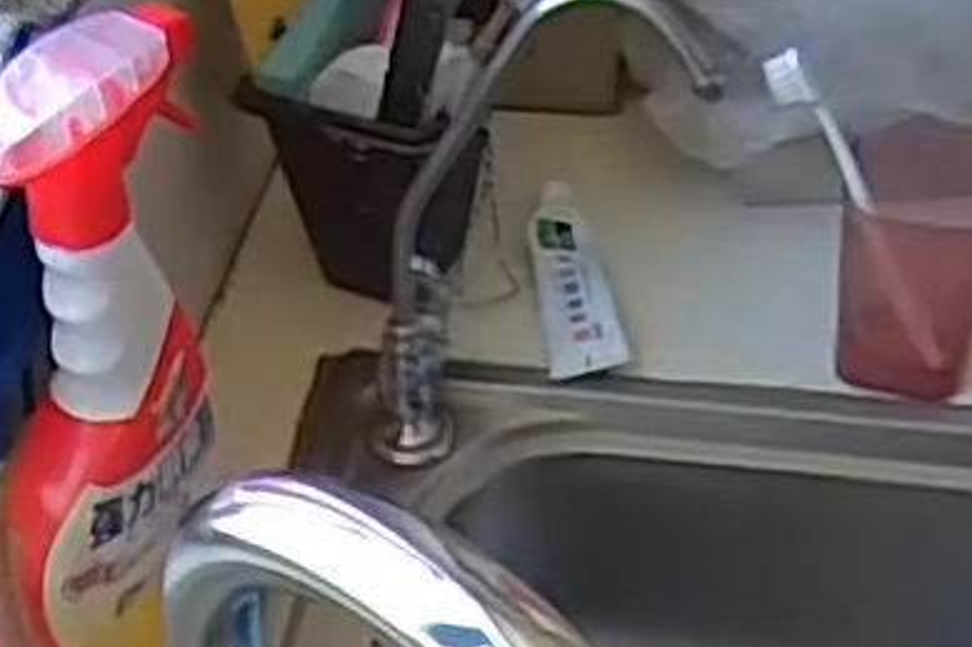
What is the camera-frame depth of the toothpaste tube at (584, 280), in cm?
80.7
